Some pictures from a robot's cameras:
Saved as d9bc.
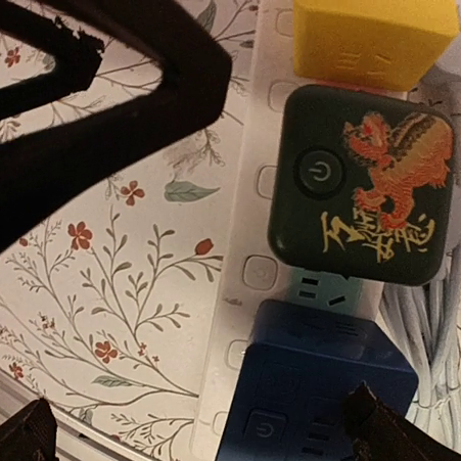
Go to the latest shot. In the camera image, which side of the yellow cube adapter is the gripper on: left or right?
left
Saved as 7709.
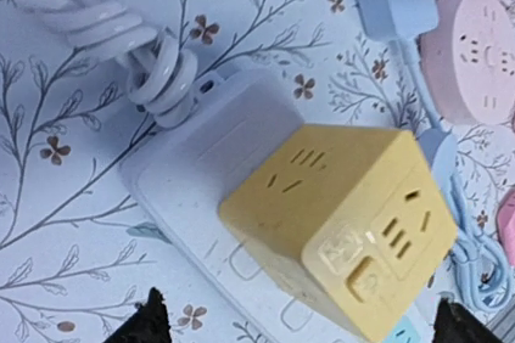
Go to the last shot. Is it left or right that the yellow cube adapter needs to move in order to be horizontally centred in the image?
left
